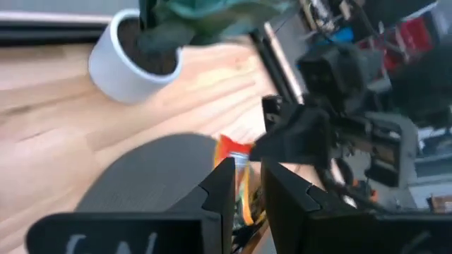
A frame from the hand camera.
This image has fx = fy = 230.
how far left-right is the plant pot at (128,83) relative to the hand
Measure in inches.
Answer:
Left by 5.0 inches.
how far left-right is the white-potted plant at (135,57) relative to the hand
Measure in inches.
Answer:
Left by 4.5 inches.
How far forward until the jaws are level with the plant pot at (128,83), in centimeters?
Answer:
17.0 centimeters.
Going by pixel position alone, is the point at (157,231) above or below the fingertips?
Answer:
Below.
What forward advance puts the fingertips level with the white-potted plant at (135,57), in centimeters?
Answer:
17.2 centimeters.
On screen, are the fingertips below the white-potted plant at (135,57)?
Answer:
Yes.
